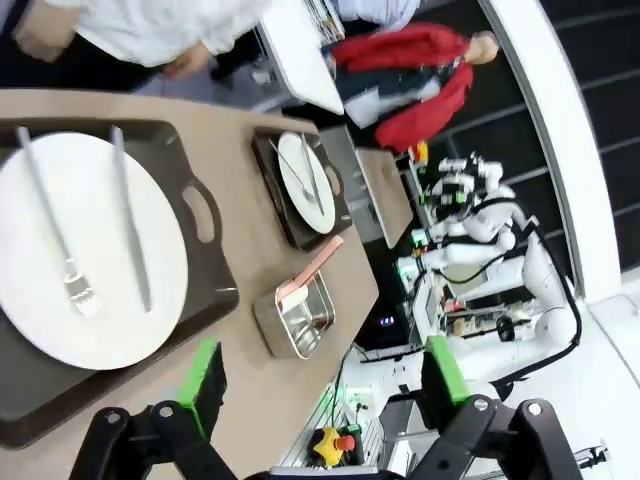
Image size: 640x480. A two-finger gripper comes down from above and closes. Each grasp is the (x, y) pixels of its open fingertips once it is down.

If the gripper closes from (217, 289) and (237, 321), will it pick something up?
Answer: Yes

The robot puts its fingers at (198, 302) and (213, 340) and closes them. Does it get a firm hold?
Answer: Yes

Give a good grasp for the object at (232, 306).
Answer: [[207, 307], [218, 327]]

